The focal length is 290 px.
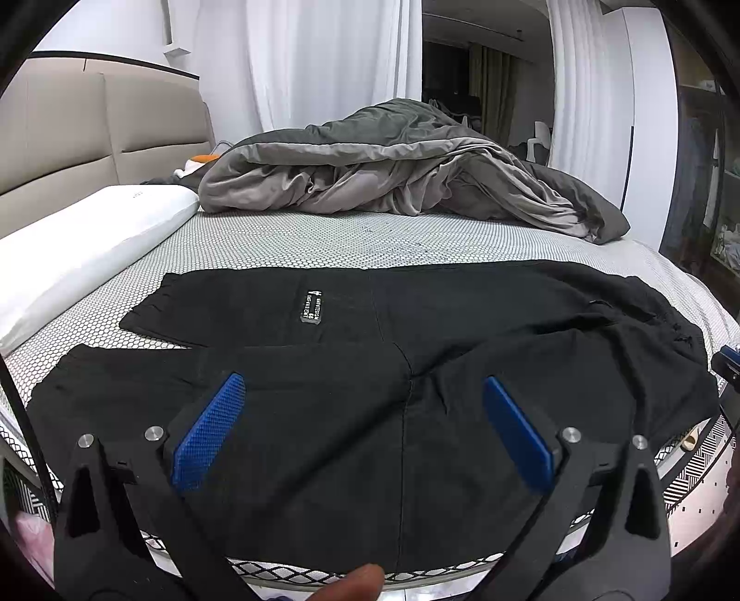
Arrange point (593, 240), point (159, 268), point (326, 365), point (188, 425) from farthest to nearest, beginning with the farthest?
point (593, 240)
point (159, 268)
point (326, 365)
point (188, 425)

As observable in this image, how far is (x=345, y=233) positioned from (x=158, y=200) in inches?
19.45

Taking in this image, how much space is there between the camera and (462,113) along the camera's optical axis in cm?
278.5

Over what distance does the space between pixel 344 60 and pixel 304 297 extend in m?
1.927

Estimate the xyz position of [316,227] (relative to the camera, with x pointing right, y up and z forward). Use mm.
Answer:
(-104, 154, 636)

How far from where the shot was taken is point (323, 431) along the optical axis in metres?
0.180

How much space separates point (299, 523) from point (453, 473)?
105 mm

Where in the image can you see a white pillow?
(92, 245)

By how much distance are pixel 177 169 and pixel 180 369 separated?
53.67 inches

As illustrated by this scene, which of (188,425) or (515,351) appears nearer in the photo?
(188,425)

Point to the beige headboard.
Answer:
(69, 138)

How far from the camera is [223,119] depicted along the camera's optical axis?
156.7 cm

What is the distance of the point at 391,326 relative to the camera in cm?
29.7

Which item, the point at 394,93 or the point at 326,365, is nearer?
the point at 326,365

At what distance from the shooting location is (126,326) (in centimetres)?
25.9

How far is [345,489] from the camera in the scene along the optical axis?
5.66 inches

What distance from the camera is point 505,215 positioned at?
803 millimetres

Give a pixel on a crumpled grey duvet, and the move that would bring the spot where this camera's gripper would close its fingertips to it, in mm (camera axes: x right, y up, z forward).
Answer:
(393, 171), offset (84, 356, 555)

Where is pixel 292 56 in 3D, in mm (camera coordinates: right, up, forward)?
(-479, 1640, 1376)

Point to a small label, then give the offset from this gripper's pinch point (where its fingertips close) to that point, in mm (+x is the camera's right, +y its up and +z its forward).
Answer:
(310,305), offset (-59, 22, 191)

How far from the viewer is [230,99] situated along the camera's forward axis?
1486 mm
